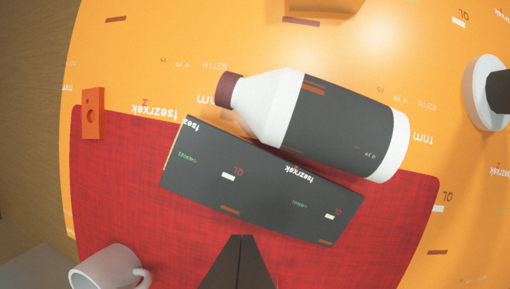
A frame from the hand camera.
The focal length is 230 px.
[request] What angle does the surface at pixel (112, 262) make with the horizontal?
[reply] 87 deg
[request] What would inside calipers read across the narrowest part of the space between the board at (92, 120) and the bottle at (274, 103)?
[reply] 15 cm
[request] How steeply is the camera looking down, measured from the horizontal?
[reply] 80 deg
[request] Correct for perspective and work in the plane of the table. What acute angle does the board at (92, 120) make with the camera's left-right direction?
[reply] 90 deg
